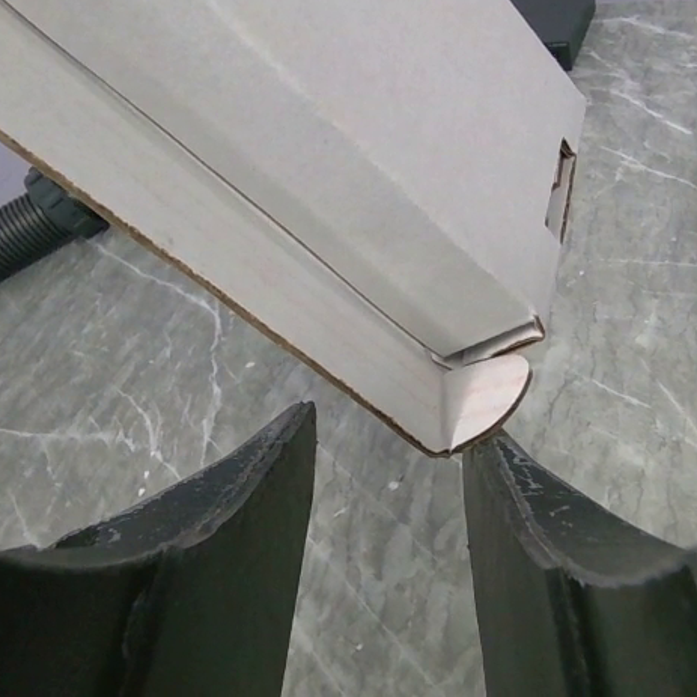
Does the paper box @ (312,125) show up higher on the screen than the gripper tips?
yes
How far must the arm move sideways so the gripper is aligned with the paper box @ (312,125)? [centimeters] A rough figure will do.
left: 1
